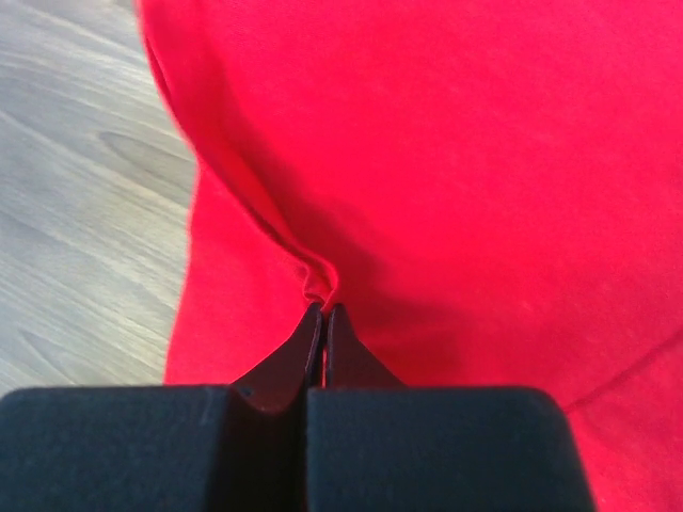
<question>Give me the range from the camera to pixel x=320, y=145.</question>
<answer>0.156 m</answer>
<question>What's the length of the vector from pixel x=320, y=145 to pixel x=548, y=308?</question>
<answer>0.098 m</answer>
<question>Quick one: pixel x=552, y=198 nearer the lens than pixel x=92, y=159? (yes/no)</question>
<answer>yes</answer>
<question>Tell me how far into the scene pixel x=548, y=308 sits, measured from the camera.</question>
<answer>0.139 m</answer>
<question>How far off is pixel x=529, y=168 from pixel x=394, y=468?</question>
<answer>0.124 m</answer>
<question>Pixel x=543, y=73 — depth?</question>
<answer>0.125 m</answer>
